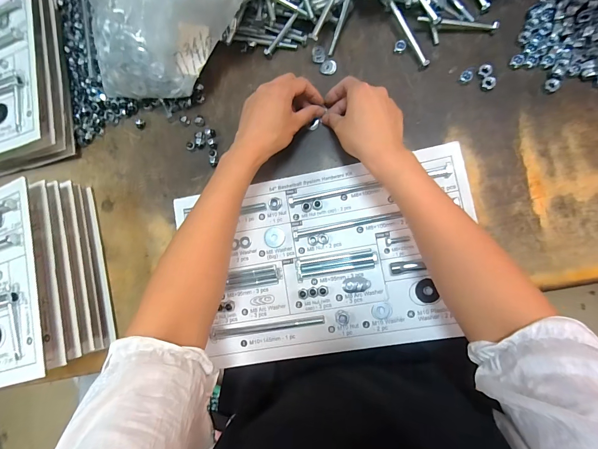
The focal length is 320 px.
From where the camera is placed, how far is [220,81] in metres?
0.479

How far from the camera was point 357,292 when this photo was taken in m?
0.417

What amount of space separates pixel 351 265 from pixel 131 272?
317mm

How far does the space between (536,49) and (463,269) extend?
0.324m

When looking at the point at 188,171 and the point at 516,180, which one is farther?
the point at 188,171

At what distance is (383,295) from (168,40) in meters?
0.425

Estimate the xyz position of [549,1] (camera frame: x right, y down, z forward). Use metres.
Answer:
(0.325, -0.289, 0.413)

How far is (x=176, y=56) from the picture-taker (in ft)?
1.354

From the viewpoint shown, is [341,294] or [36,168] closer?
[341,294]

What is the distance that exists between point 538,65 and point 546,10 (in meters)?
0.071

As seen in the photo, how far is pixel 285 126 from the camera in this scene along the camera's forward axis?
0.394 meters

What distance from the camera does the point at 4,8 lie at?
1.537 feet

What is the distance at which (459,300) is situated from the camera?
32.0cm

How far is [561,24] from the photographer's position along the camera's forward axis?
0.406 meters

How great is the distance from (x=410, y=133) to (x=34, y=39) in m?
0.553

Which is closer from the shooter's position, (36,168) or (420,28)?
(420,28)

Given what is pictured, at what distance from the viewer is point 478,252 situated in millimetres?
303

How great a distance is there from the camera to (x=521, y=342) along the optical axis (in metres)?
0.274

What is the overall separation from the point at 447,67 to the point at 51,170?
0.611m

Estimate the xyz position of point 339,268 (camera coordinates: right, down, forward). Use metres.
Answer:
(0.054, 0.059, 0.426)

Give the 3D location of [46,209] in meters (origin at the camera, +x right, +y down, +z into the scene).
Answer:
(-0.331, -0.019, 0.418)

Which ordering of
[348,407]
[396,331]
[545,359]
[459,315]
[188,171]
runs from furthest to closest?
[188,171] → [396,331] → [459,315] → [348,407] → [545,359]

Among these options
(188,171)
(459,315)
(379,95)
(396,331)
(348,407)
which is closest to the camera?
(348,407)
